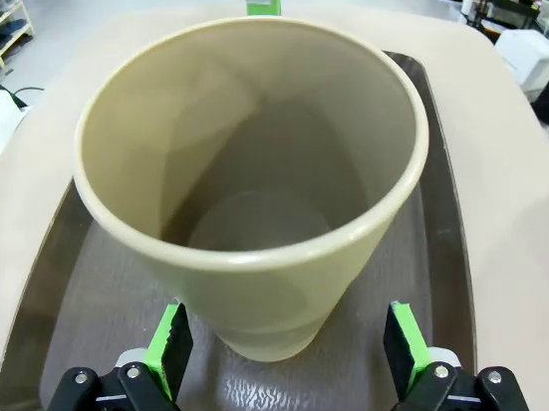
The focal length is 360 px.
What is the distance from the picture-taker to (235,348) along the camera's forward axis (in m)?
0.179

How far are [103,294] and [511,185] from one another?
340mm

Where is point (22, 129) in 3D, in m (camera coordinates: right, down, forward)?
(-0.289, -0.087, 0.336)

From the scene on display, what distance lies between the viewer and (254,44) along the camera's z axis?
11.0 cm

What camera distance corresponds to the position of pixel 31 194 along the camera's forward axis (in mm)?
283

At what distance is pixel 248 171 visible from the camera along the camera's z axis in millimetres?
140

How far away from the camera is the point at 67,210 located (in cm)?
24.0

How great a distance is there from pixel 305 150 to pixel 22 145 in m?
0.347

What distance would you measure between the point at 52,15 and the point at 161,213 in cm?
379.3

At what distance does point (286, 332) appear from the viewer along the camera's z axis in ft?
0.383

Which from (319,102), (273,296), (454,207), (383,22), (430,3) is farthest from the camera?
(430,3)

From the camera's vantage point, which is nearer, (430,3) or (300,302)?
(300,302)

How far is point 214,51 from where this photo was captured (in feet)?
0.359

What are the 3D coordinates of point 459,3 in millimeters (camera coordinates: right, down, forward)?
(1534, -1687, 2384)

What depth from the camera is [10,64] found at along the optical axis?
2.200 m

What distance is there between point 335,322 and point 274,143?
12.8cm

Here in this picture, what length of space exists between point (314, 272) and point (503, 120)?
1.180 ft

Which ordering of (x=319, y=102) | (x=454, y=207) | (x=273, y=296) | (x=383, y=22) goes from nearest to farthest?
1. (x=273, y=296)
2. (x=319, y=102)
3. (x=454, y=207)
4. (x=383, y=22)

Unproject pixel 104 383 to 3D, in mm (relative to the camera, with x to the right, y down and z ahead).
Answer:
(-49, 51, 87)

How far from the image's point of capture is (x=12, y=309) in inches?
8.65

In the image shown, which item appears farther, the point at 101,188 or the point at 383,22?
the point at 383,22

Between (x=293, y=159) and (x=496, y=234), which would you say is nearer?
(x=293, y=159)

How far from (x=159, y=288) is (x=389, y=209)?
0.649 feet
